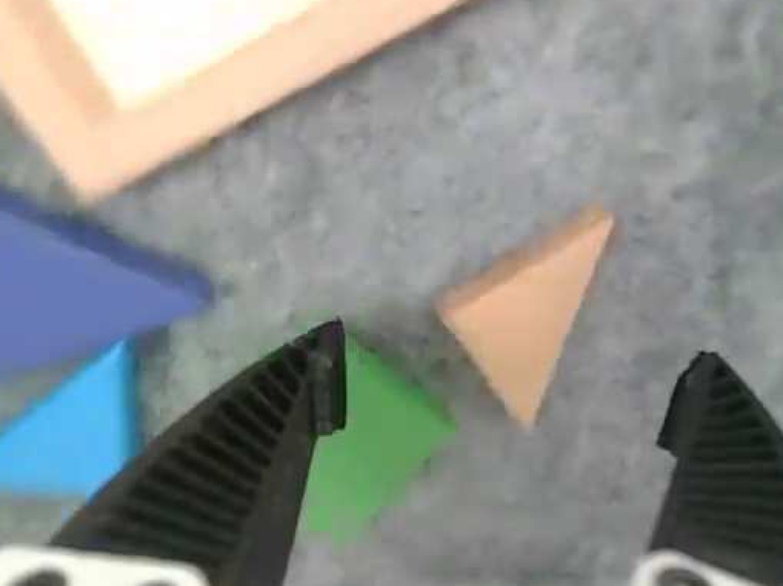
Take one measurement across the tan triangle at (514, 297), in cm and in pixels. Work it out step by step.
True size ≈ 2.2 cm
Endpoints: (473, 280), (573, 321)
Size in pixels = √((573 - 473)² + (321 - 280)²) = 108 px
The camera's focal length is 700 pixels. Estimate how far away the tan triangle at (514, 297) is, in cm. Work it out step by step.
Depth = focal length · true size / size in pixels = 700 · 2.2 / 108 = 14.3 cm
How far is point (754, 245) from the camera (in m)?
0.144
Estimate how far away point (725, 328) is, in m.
0.152
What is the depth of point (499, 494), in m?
0.164
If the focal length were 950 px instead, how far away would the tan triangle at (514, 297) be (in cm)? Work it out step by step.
Depth = focal length · true size / size in pixels = 950 · 2.2 / 108 = 19.4 cm
